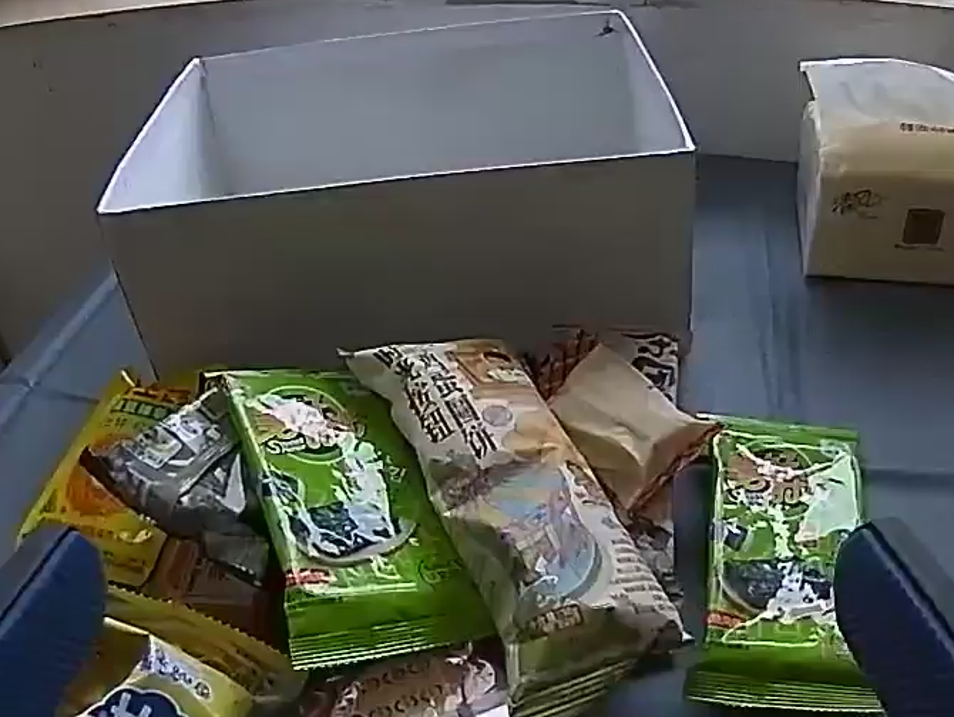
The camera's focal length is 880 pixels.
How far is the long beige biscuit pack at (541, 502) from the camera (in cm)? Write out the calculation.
True size ≈ 5.7 cm
Opposite edges: (453, 543), (595, 478)
Size in the image = √((595 - 453)² + (543 - 478)²) = 156 px
Distance = focal length · true size / size in the image = 880 · 5.7 / 156 = 32.2 cm
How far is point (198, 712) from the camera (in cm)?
25.9
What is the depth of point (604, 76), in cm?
57.4
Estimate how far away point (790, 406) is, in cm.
41.4
